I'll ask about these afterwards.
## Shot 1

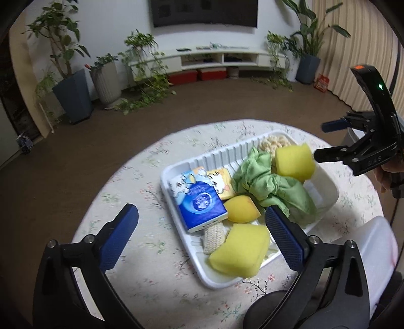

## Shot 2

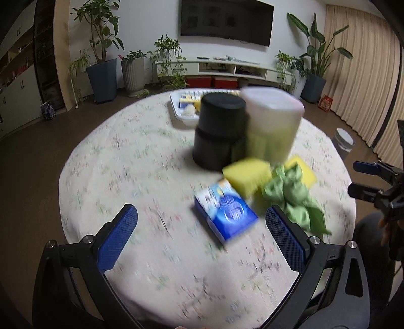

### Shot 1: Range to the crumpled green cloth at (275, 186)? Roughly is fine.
Depth: 0.19 metres.

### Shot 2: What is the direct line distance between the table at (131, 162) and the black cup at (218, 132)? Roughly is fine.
The distance is about 0.16 metres.

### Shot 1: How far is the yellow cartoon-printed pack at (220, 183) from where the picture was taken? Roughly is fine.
That's 0.23 metres.

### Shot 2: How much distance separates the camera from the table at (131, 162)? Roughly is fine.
It's about 0.26 metres away.

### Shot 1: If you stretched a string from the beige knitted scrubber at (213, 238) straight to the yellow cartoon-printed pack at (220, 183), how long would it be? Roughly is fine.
About 0.08 metres apart.

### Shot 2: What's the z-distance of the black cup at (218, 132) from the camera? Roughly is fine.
It's about 0.22 metres away.

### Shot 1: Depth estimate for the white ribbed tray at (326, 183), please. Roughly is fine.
Around 0.22 metres.

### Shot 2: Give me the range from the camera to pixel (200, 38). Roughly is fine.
Depth: 1.61 metres.

